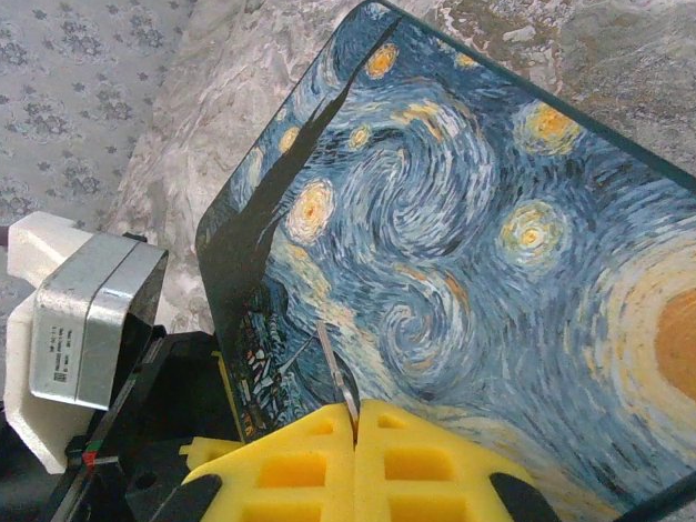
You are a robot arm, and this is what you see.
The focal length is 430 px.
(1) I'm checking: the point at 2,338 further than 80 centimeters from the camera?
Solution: Nope
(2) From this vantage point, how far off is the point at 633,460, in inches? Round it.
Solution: 3
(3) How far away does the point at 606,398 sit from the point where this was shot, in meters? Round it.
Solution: 0.07
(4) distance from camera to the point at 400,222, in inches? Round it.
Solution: 5
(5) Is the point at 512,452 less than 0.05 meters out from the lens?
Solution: Nope
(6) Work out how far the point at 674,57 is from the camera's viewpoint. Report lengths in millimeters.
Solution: 153
